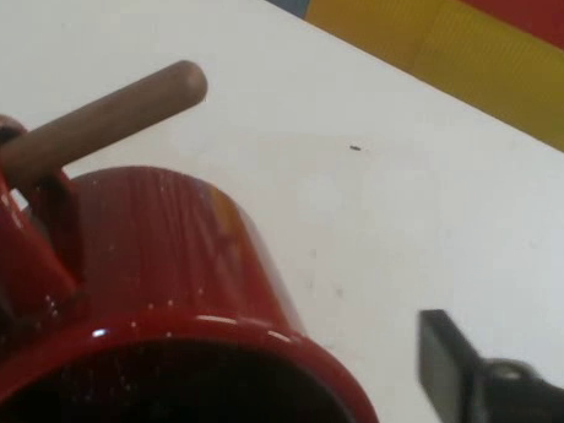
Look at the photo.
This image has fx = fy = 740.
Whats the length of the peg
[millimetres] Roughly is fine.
45 mm

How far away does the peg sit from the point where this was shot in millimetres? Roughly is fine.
149 mm

